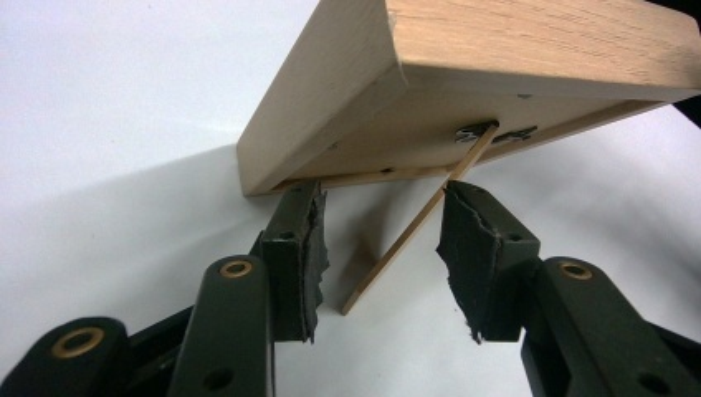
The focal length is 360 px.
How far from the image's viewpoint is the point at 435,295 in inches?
6.61

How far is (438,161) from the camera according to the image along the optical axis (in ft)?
0.625

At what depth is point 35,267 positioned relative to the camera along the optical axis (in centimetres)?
11.9

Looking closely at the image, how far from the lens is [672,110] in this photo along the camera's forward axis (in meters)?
0.418

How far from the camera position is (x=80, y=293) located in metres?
0.120

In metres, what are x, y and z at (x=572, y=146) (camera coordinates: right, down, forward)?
(0.180, -0.043, 0.289)

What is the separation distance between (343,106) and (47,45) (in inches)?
7.24

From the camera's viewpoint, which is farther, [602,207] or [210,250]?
[602,207]

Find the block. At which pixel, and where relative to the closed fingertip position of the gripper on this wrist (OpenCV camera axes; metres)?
(463, 75), offset (0.008, -0.026, -0.059)

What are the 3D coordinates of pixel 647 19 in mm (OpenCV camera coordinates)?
(70, -42, 84)

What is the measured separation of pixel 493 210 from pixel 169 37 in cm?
19.7

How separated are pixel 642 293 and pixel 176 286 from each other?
0.864 ft

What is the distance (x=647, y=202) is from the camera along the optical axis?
0.282 metres

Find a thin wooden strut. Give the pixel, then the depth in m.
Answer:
[405, 240], 0.128 m

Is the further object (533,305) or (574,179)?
(574,179)

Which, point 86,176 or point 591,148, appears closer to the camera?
point 86,176

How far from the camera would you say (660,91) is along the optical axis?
8.5 cm

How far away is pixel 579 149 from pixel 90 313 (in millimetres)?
332

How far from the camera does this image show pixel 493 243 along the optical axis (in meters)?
0.075
